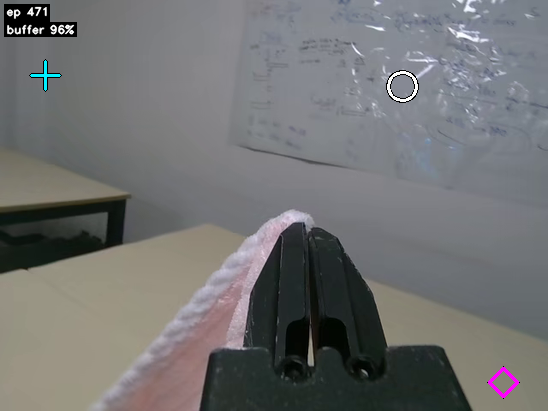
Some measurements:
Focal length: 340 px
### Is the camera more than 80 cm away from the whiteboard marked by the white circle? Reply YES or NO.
YES

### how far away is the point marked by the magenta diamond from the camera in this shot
60.3 cm

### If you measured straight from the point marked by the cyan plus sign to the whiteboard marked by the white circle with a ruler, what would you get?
201.6 cm

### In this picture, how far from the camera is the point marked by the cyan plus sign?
198.6 cm

